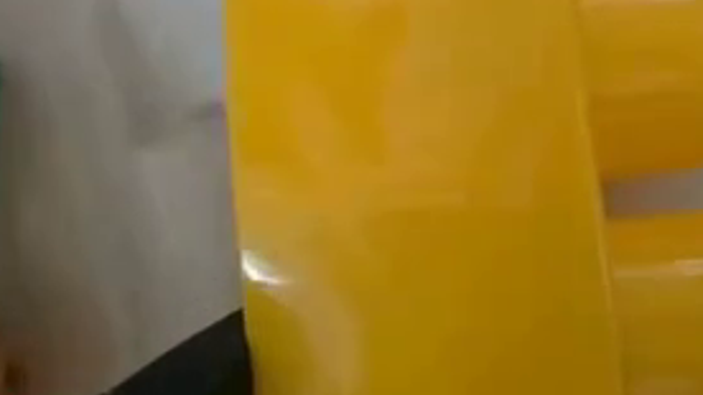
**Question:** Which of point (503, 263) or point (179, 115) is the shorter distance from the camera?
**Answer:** point (503, 263)

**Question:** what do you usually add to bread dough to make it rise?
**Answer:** yeast

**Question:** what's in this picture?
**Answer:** it's a blurry close-up of a shiny yellow panel with more yellow pieces beside it, against a greyish background with something black at the bottom.

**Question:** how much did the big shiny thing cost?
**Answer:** can't tell from a photo

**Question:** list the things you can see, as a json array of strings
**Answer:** ["shiny flat yellow panel", "yellow bar-like pieces", "black object", "blurry greyish background"]

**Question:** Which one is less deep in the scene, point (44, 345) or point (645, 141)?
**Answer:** point (645, 141)

